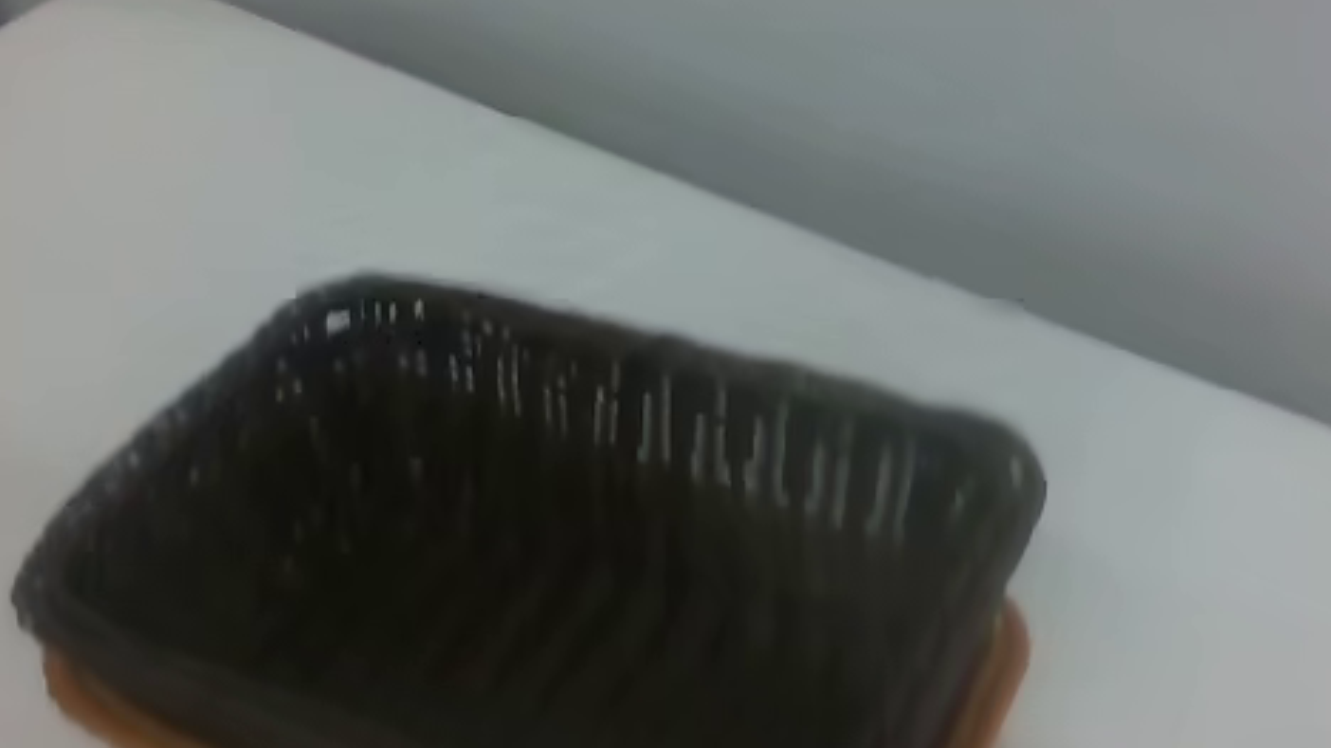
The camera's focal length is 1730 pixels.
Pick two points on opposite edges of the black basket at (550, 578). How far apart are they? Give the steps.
True span: about 28.8 cm
Edges: (149, 422), (945, 738)
Span in the image = sqrt((945 - 149)^2 + (738 - 422)^2) = 856 px
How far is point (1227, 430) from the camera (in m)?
0.748
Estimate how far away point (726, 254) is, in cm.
83.6
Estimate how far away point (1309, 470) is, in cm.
73.3
